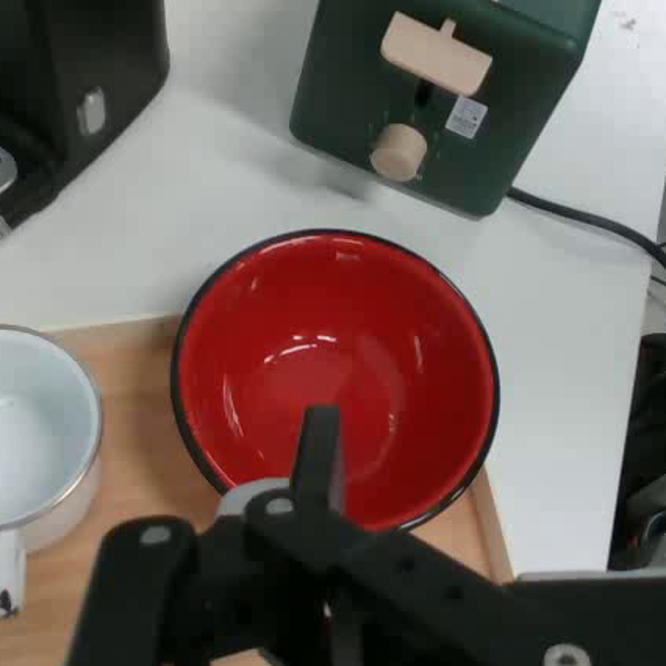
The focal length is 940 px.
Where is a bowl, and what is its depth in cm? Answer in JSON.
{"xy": [335, 375], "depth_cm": 50.1}
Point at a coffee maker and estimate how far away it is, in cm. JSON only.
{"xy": [28, 63], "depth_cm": 44.0}
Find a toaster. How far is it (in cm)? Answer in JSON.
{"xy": [435, 75], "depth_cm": 43.0}
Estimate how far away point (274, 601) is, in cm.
13.1
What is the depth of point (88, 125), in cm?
49.8
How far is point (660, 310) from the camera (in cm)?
123.3
